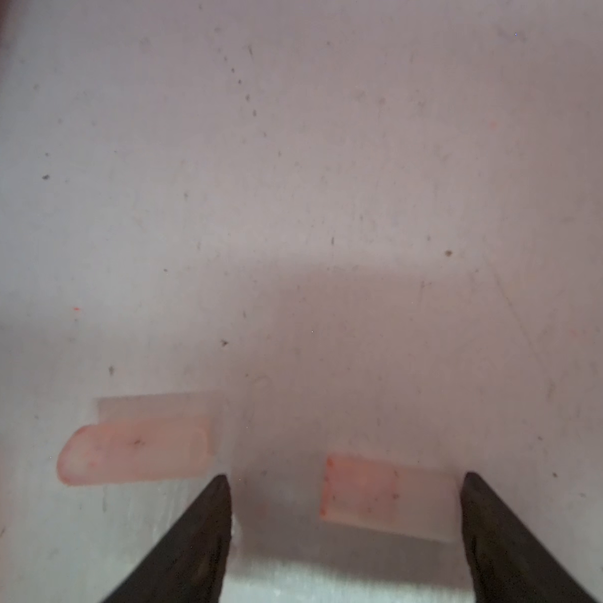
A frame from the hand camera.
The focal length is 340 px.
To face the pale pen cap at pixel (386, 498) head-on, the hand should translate 1.5 cm right and 0.6 cm down.
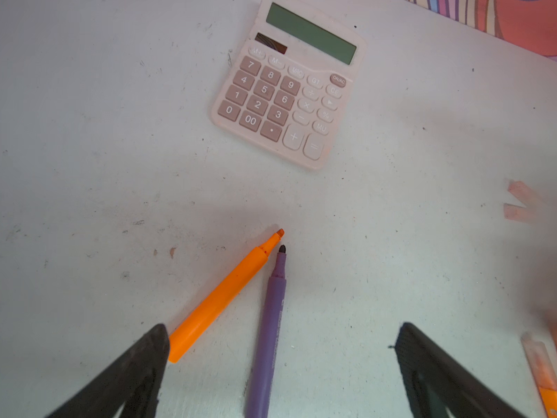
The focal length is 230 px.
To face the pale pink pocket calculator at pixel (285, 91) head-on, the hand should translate 0.6 cm right and 7.8 cm up.
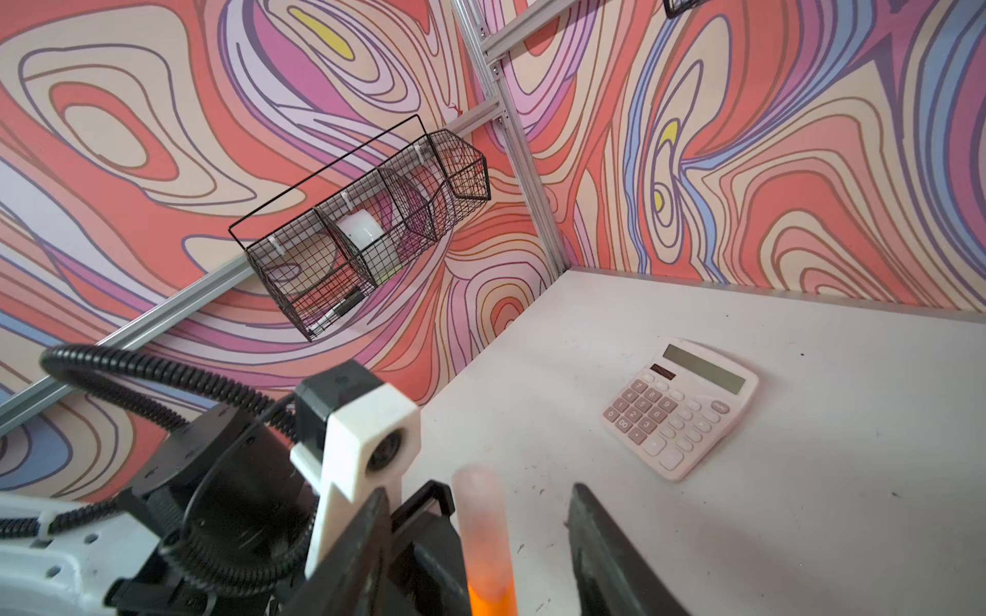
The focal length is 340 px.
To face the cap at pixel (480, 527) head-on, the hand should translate 0.4 cm right and 1.4 cm down.
